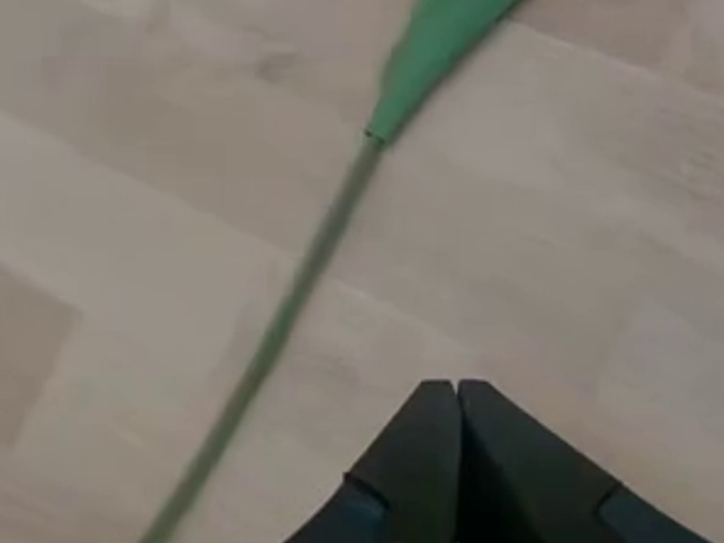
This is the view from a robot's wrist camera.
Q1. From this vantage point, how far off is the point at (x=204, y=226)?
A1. Close to 25.1 centimeters.

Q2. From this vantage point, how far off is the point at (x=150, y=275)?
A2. Close to 25.2 centimeters.

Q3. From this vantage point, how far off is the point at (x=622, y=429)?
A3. Close to 20.4 centimeters.

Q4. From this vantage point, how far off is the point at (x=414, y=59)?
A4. Close to 23.6 centimeters.

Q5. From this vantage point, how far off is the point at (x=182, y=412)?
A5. Close to 23.8 centimeters.

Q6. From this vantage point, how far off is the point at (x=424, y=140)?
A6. Close to 23.8 centimeters.

